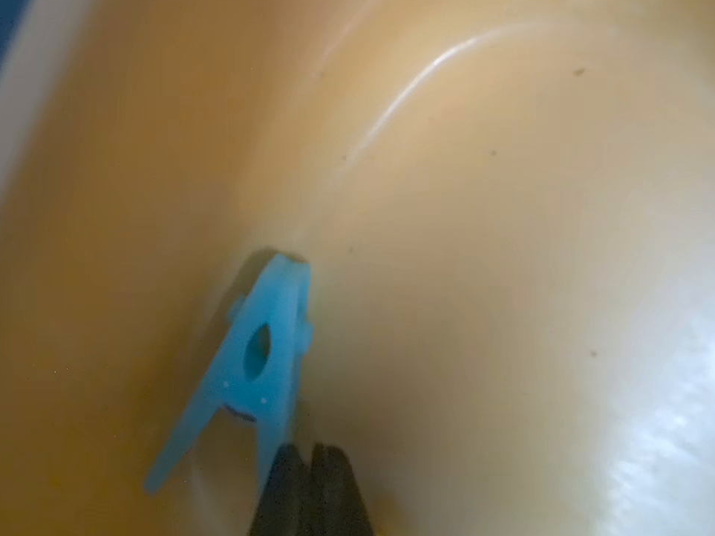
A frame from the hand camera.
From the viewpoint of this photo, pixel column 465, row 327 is 9 centimetres away.
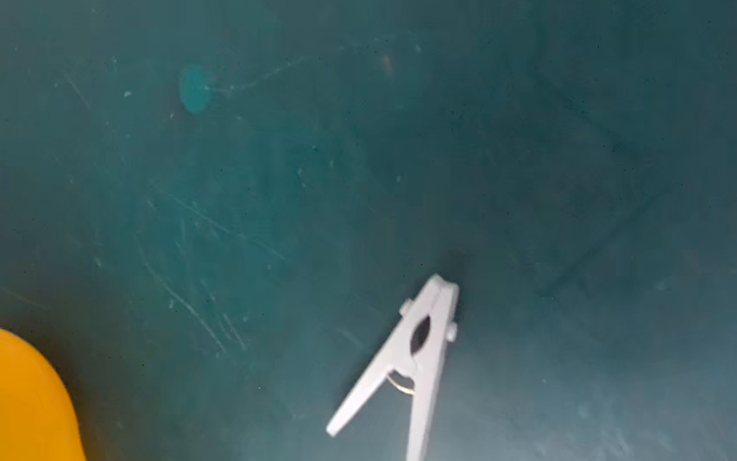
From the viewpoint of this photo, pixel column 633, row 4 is 17 centimetres away.
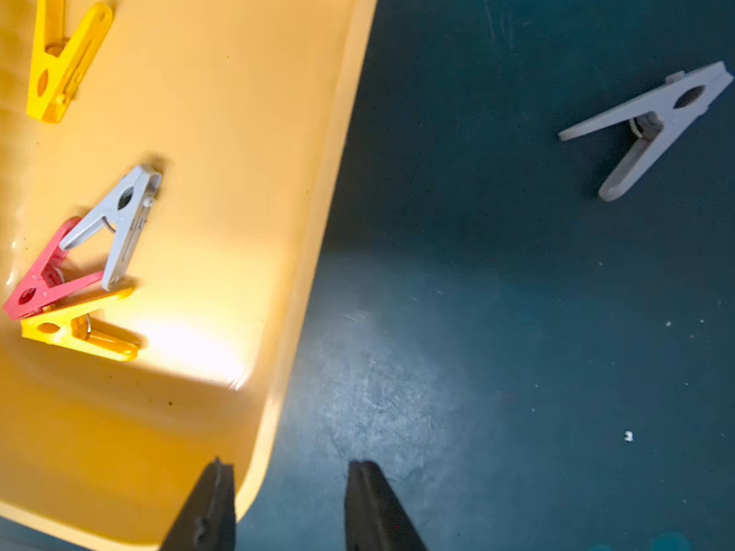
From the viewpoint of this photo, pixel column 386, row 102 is 19 centimetres away.
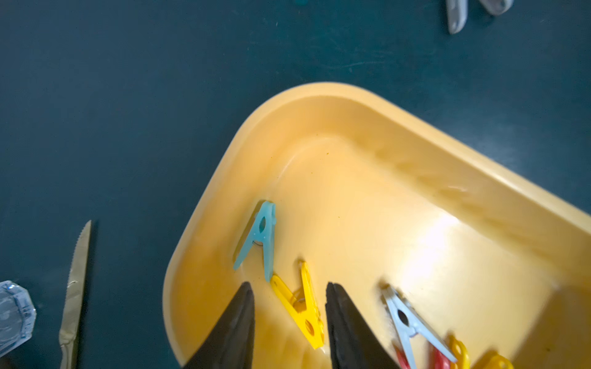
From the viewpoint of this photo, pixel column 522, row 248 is 13 centimetres away.
